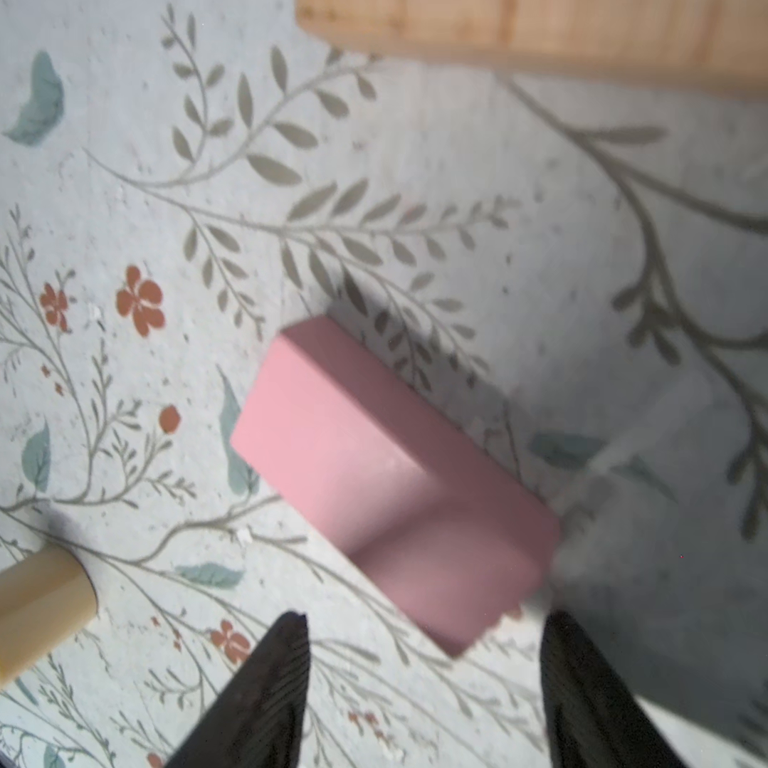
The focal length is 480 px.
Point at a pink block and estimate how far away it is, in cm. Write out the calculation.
Location: (386, 477)
Edges: (332, 542), (447, 420)
Apparent size = sqrt((447 - 332)^2 + (542 - 420)^2) = 168 px
Real size ≈ 3.1 cm
Depth = focal length * real size / apparent size = 480 * 3.1 / 168 = 8.9 cm
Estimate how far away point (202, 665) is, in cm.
15.3
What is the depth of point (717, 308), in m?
0.069
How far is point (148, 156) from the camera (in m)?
0.106
